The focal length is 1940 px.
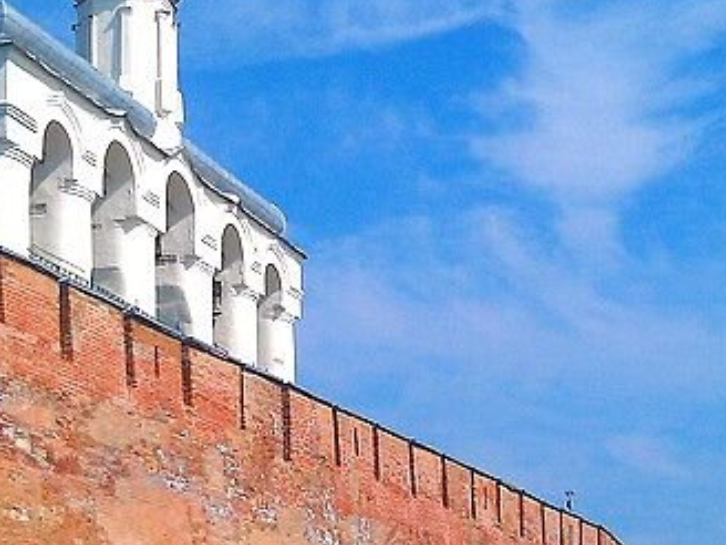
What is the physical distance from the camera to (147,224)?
35047 mm

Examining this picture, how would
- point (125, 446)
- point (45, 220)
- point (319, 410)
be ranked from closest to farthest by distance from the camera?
1. point (125, 446)
2. point (319, 410)
3. point (45, 220)

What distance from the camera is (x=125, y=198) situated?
34.8 meters

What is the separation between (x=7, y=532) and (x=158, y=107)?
2096 cm

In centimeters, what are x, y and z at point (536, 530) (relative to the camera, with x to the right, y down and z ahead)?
(279, 414, 3111)

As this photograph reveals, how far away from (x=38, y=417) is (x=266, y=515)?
5.05 meters

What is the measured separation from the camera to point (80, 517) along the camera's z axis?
17818mm

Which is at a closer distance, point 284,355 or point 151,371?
point 151,371

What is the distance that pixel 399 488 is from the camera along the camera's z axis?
25.9m

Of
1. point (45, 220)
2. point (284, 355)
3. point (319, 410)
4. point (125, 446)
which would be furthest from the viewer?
point (284, 355)

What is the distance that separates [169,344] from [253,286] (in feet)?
65.5

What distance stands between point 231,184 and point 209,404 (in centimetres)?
1866

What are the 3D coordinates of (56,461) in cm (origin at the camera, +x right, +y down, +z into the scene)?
(-281, 173, 1762)

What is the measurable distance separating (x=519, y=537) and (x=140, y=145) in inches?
410

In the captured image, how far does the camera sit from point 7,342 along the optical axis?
56.3 ft

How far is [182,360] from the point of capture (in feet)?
67.8

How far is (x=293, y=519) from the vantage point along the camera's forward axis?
22.6m

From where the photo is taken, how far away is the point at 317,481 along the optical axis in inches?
927

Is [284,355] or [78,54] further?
[284,355]

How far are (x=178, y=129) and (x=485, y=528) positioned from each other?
38.7ft

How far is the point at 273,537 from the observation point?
21928mm

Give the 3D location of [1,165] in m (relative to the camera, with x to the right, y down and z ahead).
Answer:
(-5.81, -1.72, 31.06)

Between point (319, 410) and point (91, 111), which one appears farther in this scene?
point (91, 111)
